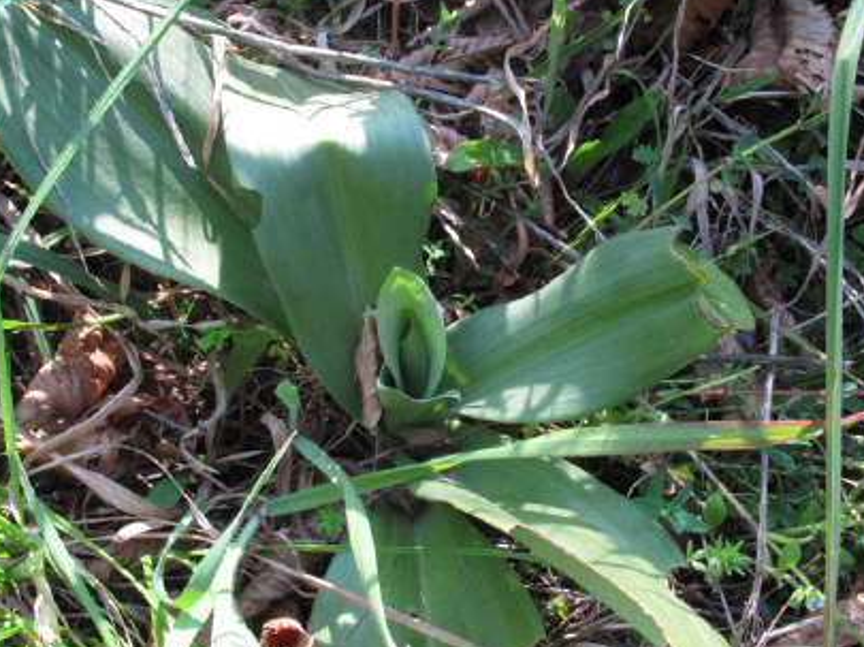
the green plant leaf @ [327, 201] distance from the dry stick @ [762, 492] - 16 centimeters
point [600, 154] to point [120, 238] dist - 18 centimeters
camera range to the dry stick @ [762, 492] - 33 centimeters
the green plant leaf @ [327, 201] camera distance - 32 centimeters
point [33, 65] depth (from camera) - 32 centimeters
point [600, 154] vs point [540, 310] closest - point [540, 310]
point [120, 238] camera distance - 32 centimeters
